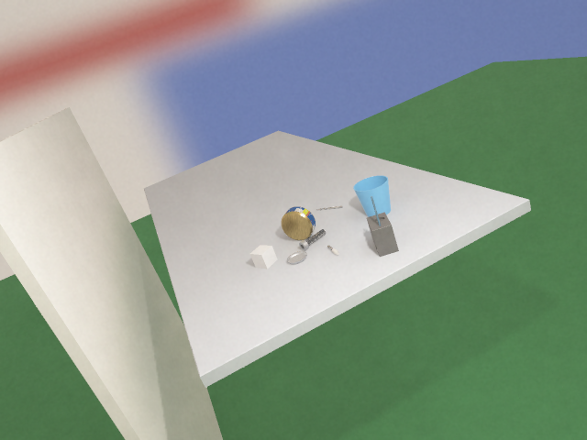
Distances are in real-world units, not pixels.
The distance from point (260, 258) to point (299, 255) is 9.3cm.
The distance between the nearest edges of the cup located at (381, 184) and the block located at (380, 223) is 10.5cm.
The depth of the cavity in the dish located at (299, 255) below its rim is 0.6cm.
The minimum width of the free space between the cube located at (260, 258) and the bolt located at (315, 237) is 6.2cm.
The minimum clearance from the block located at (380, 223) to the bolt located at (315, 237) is 14.6cm.
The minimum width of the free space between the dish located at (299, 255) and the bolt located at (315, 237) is 1.0cm.
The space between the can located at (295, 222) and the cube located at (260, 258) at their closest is 7.6cm.
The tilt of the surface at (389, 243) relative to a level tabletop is 90 deg.
